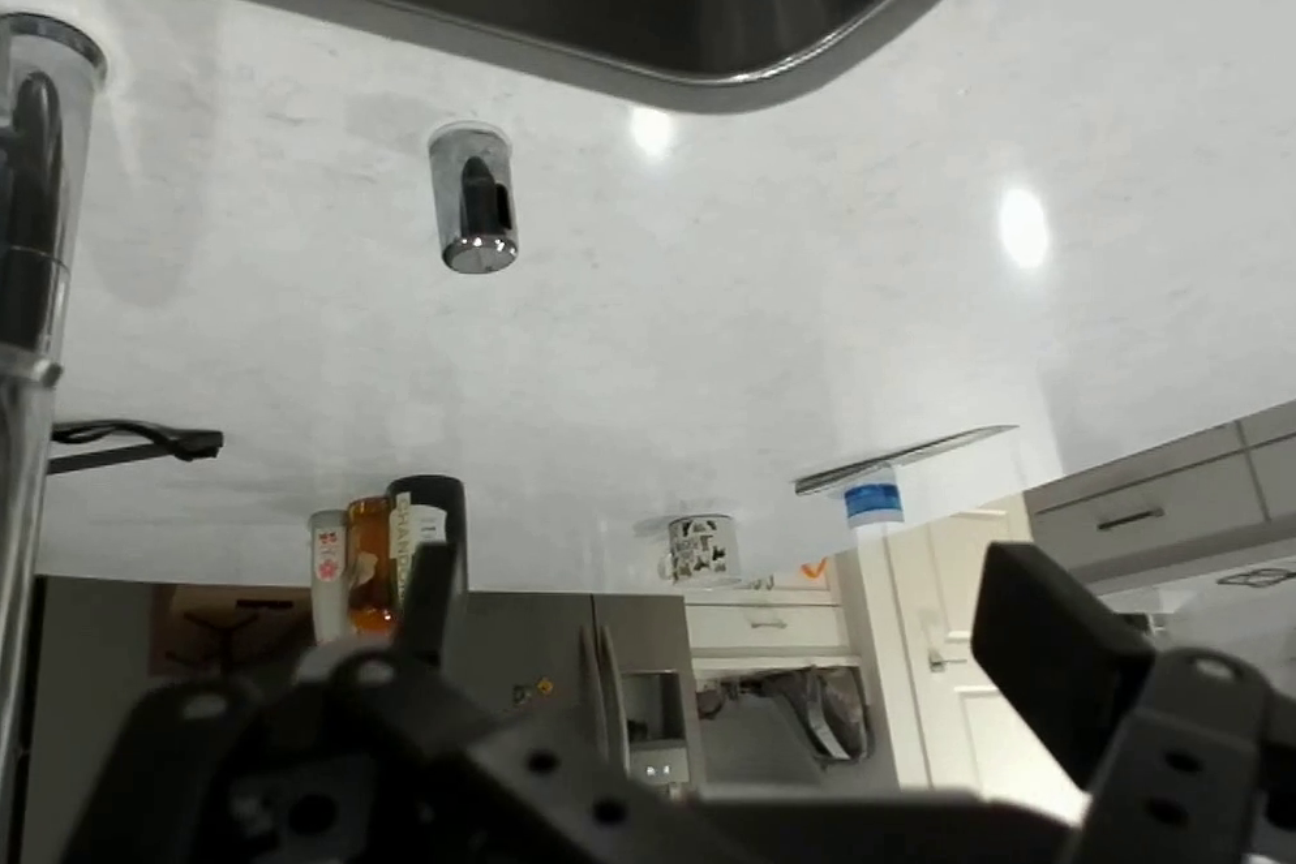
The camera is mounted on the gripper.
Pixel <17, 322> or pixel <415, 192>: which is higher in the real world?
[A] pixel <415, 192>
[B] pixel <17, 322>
B
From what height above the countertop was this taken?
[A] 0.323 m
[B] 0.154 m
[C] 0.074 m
A
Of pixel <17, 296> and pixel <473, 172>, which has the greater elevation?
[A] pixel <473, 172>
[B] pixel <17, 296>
B
